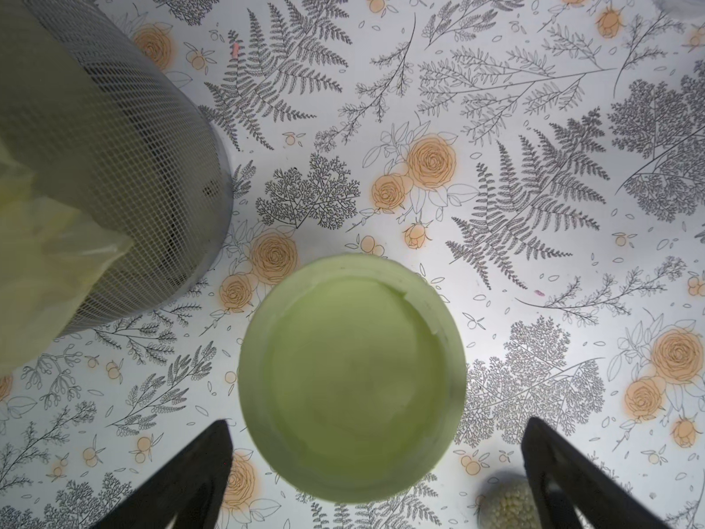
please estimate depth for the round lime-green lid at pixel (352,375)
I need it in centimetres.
The z-distance from the camera to the round lime-green lid at pixel (352,375) is 10.7 centimeters.

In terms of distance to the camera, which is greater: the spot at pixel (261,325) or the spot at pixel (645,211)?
Comparing how far the spot at pixel (261,325) and the spot at pixel (645,211) are from the camera, the farther is the spot at pixel (645,211).

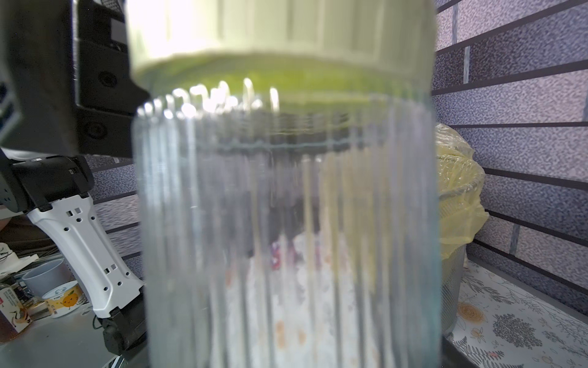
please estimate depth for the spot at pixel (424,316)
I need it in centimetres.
The z-distance from the camera to the spot at pixel (424,316) is 5.1 centimeters.

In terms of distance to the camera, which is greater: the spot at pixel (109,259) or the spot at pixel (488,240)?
Comparing how far the spot at pixel (109,259) and the spot at pixel (488,240) are from the camera, the farther is the spot at pixel (488,240).

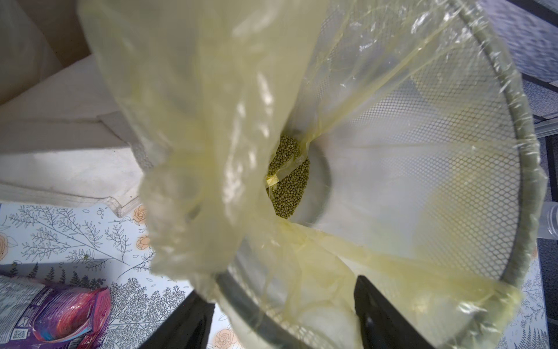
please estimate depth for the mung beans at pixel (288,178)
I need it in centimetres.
The z-distance from the camera to the mung beans at pixel (288,178) is 34.6 centimeters.

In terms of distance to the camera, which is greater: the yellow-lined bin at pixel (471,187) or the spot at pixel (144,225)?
Comparing how far the yellow-lined bin at pixel (471,187) and the spot at pixel (144,225) are from the camera, the farther is the spot at pixel (144,225).

